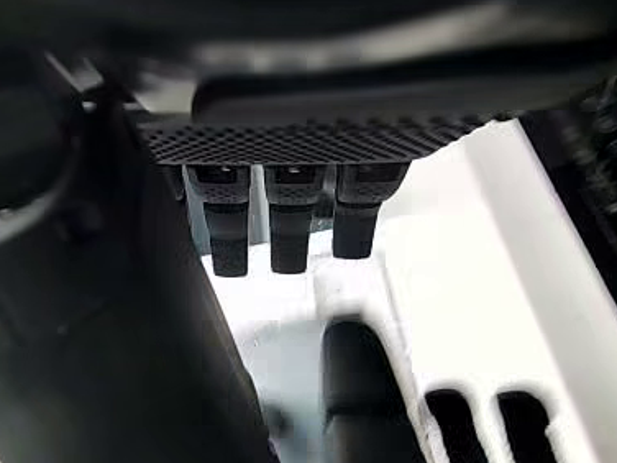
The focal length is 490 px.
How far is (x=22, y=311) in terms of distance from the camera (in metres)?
0.047

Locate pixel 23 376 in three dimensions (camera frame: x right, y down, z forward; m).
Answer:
(-0.030, 0.015, 0.049)

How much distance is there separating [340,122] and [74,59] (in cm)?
3.3

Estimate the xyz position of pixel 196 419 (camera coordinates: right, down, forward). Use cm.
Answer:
(-1.5, 2.4, 6.1)

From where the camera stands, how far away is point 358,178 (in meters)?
0.128

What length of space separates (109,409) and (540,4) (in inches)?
2.38

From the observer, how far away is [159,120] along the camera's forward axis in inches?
2.52

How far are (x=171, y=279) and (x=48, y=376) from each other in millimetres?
17

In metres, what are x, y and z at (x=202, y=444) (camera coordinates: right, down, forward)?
(-0.014, 0.028, 0.062)

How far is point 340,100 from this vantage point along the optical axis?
0.059m

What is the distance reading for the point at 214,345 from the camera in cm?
6.4

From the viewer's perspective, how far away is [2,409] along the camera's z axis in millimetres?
50

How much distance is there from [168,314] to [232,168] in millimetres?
61

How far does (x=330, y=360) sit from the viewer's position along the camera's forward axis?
0.130 m

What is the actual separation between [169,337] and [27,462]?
2.2 centimetres

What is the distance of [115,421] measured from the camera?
55 millimetres

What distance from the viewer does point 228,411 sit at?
6.5 cm

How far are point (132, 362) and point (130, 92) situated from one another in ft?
0.098
